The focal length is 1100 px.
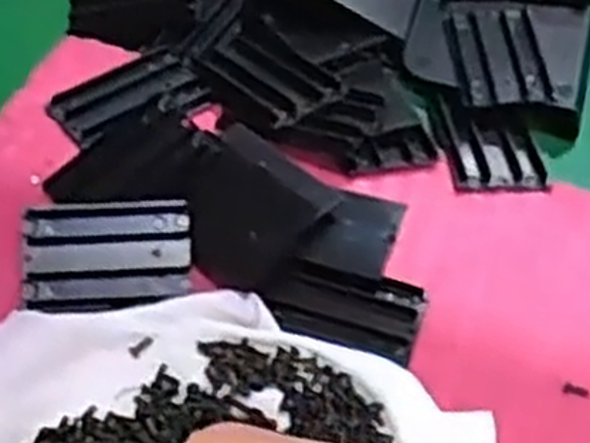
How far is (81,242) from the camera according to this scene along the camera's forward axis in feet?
1.179

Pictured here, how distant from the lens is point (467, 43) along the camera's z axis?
43.5 centimetres

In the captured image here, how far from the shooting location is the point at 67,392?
0.329 meters

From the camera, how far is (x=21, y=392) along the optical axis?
0.327 meters

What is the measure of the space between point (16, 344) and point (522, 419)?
0.158m

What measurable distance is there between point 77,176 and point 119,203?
25 millimetres

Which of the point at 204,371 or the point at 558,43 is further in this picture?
the point at 558,43

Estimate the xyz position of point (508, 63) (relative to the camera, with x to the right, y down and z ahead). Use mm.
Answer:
(82, -61, 427)

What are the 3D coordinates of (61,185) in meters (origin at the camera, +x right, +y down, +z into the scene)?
(-0.081, -0.013, 0.381)

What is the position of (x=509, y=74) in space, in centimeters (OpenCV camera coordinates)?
(8.2, -5.6, 42.4)

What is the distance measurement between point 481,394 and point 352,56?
0.151 metres

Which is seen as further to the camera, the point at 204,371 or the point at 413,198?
the point at 413,198

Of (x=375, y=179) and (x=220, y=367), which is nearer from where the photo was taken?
(x=220, y=367)

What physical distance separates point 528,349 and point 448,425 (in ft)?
0.137

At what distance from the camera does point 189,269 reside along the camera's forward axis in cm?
36.0

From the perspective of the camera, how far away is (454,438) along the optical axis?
33.4 centimetres

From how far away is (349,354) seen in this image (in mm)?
348

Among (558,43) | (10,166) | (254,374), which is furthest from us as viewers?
(558,43)

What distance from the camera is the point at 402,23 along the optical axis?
0.444m

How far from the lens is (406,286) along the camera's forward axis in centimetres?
36.7

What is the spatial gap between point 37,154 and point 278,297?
107 mm

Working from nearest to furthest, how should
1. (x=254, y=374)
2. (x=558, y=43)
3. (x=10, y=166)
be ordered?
1. (x=254, y=374)
2. (x=10, y=166)
3. (x=558, y=43)

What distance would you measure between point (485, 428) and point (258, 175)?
4.24 inches
